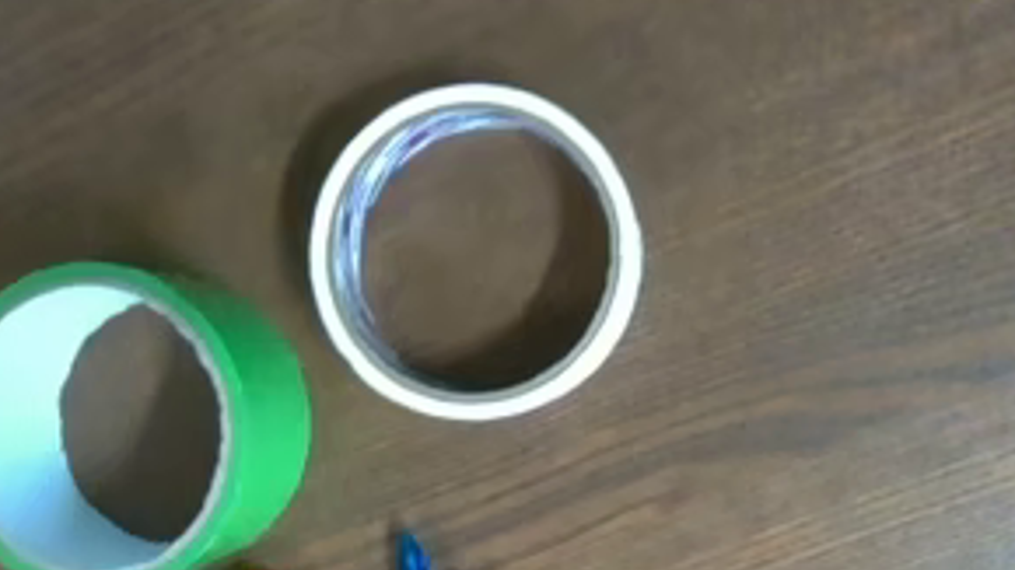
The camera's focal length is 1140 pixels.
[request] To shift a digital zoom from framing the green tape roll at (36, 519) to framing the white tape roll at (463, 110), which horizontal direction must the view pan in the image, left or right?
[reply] Right
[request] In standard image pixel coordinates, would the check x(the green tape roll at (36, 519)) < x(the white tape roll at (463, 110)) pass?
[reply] Yes
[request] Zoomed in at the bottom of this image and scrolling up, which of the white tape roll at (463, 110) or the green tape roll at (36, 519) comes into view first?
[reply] The green tape roll
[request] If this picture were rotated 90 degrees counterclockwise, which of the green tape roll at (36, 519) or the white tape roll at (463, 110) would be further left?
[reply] The white tape roll
